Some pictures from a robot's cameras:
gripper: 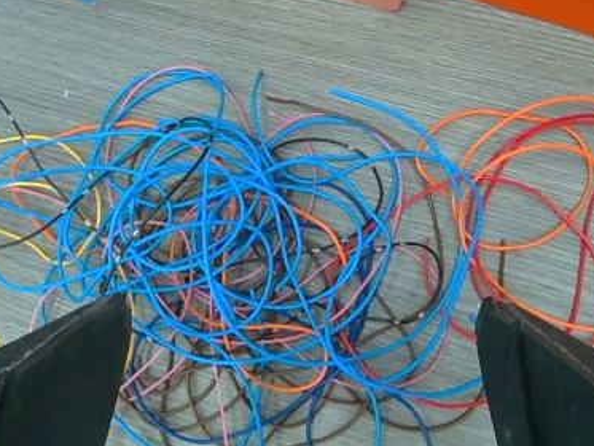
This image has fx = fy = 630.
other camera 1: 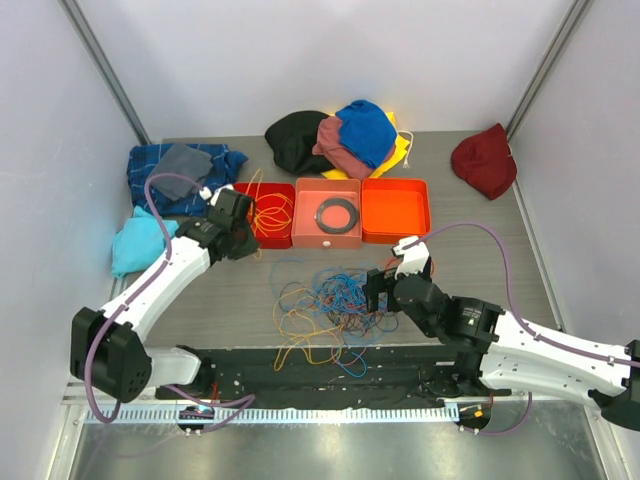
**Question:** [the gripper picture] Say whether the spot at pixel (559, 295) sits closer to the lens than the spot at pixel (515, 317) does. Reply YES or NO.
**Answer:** NO.

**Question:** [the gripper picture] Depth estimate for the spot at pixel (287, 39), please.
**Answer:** 32.3 cm.

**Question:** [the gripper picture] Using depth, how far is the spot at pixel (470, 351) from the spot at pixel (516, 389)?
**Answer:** 15.2 cm.

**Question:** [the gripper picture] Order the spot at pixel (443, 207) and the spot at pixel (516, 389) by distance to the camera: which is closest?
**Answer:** The spot at pixel (516, 389).

